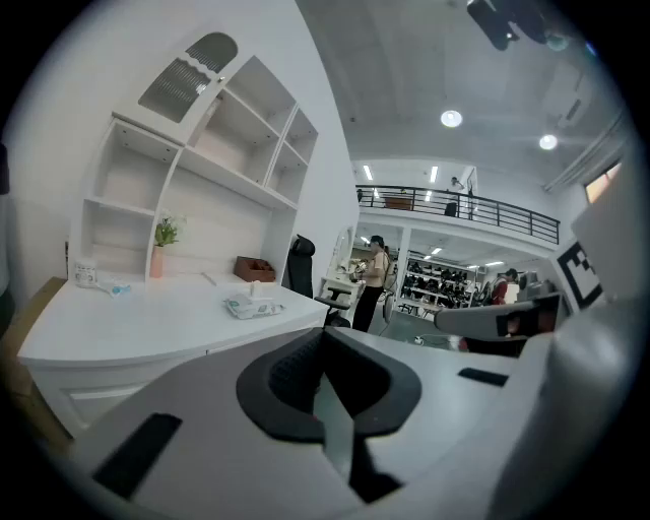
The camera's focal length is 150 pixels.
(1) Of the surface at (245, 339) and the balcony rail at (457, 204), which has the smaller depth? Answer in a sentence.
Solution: Of the surface at (245, 339) and the balcony rail at (457, 204), the camera is closer to the surface at (245, 339).
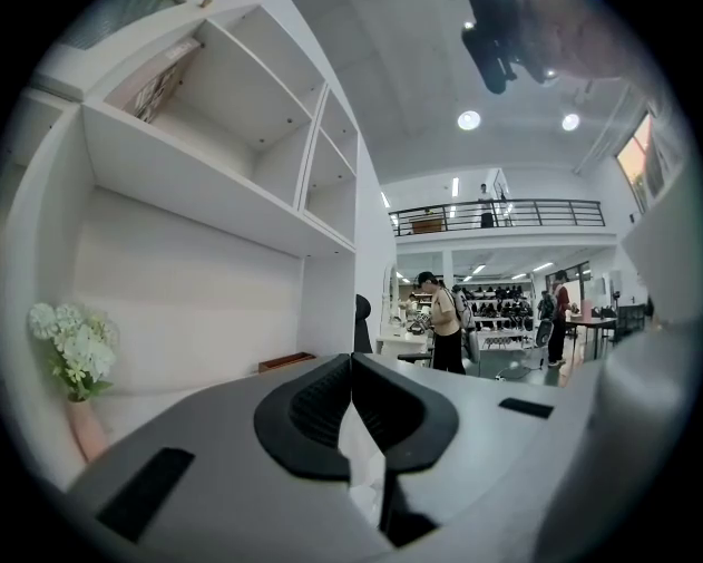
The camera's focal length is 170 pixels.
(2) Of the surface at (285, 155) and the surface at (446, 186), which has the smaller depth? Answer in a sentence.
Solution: Of the surface at (285, 155) and the surface at (446, 186), the camera is closer to the surface at (285, 155).
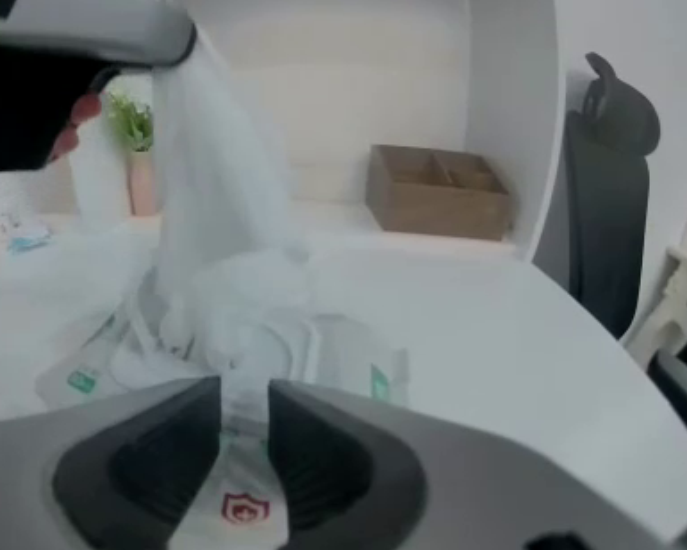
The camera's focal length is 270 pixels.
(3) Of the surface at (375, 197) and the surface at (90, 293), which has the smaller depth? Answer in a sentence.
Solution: Of the surface at (375, 197) and the surface at (90, 293), the camera is closer to the surface at (90, 293).
